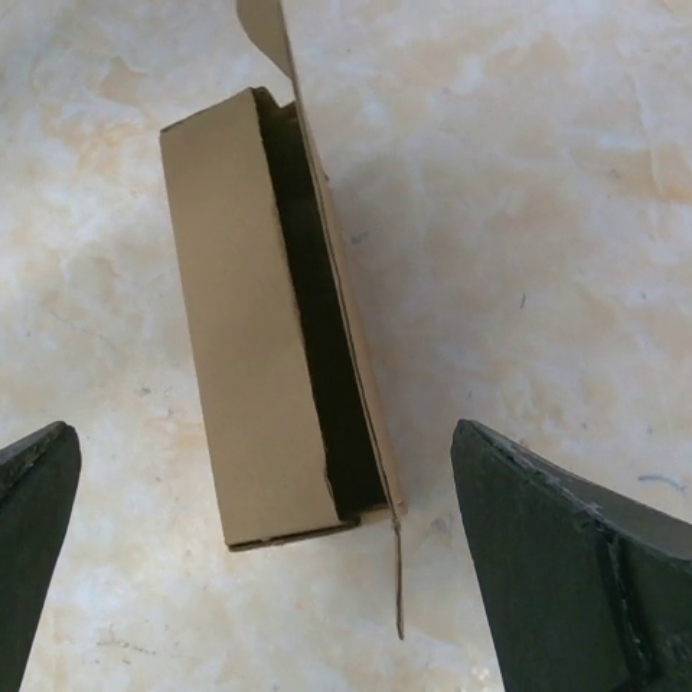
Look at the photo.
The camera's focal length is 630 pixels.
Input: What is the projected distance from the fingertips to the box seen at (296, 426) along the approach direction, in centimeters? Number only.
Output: 4.0
